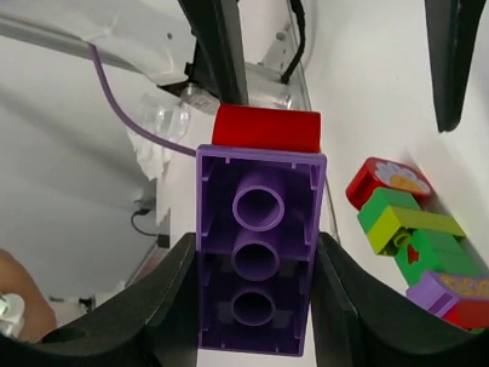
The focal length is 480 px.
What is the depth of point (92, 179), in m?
1.365
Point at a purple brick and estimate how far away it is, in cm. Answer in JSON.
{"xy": [263, 238], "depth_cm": 12.4}
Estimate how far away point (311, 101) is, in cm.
57.4
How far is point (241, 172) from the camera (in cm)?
12.5
